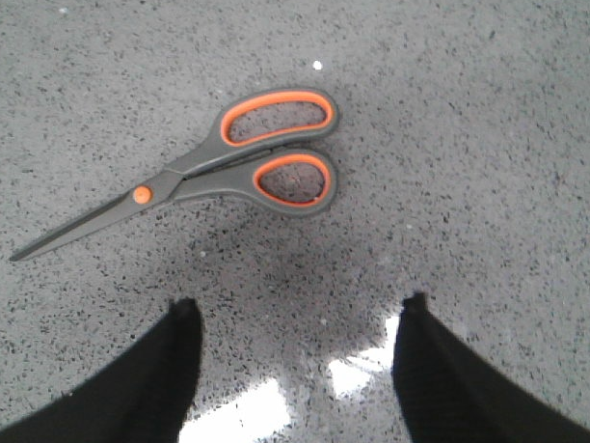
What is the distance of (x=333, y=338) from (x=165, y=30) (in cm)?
20.8

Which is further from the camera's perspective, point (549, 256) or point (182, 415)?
point (549, 256)

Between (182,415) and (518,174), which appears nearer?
(182,415)

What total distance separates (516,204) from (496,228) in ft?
0.060

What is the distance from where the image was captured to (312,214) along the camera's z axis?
0.873ft

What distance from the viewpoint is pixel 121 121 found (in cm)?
28.2

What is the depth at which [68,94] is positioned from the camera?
0.284m

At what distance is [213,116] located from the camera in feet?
0.927

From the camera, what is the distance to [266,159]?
26.7 centimetres

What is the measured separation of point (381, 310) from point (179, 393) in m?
0.184

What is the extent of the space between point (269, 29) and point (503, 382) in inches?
10.10

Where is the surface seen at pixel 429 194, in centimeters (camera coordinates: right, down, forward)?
(7.8, -1.6, 27.4)

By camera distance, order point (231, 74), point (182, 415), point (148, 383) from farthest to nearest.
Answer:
point (231, 74)
point (182, 415)
point (148, 383)

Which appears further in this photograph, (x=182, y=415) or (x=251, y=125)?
(x=251, y=125)

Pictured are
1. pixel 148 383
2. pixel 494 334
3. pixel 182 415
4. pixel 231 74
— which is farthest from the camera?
pixel 231 74

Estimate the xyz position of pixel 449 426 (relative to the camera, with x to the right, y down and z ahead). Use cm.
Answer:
(2.6, 3.5, 8.3)

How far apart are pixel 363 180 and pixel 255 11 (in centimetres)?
12.5

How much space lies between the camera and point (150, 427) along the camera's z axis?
0.263 feet

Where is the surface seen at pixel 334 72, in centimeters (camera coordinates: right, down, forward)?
(2.4, -9.0, 28.4)

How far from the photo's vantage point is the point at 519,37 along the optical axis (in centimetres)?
28.4

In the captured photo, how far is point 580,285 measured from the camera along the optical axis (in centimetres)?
26.6

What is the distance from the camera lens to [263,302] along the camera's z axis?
0.879 ft

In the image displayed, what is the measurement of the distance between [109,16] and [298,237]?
0.178m
